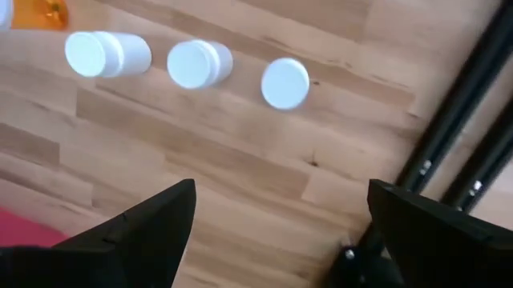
Closer to the TCP: the white cap at (285,80) or the bottle at (26,14)?
=> the white cap
